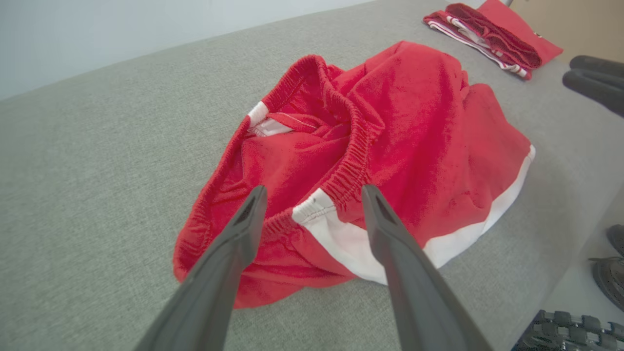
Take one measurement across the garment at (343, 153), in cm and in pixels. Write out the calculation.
Physical span ~ 16.5 cm
Edge pixels: (327, 65), (366, 279)
Span in pixels = sqrt((366 - 327)**2 + (279 - 65)**2) = 218 px
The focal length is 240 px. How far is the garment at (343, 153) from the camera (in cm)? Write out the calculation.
Depth = focal length * physical span / span in pixels = 240 * 16.5 / 218 = 18.2 cm
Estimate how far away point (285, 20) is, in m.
0.375
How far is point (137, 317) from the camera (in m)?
0.138
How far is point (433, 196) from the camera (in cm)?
16.1
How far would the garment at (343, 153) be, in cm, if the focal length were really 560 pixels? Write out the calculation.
Depth = focal length * physical span / span in pixels = 560 * 16.5 / 218 = 42.4 cm
